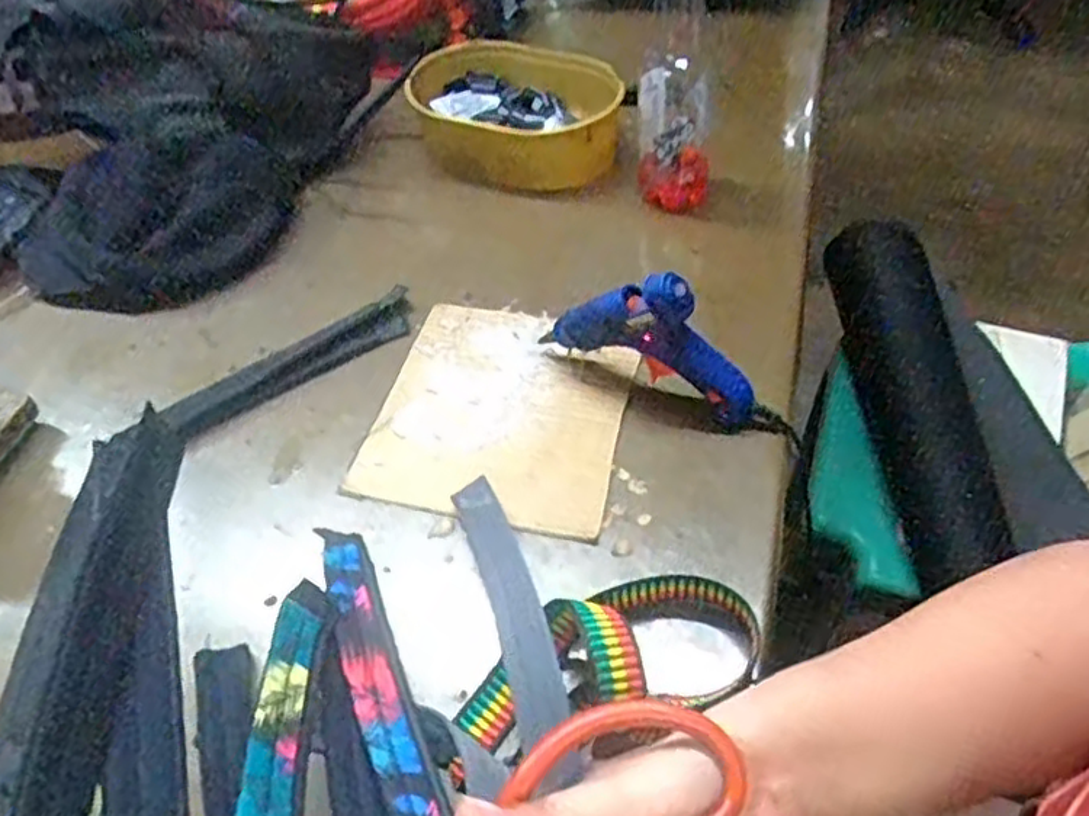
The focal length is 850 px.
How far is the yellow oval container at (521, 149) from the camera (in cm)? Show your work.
Opposite edges: (403, 93), (620, 130)
True size ≈ 19.2 cm
Size in pixels = √((620 - 403)² + (130 - 93)²) = 220 px
Distance = focal length · true size / size in pixels = 850 · 19.2 / 220 = 74.2 cm
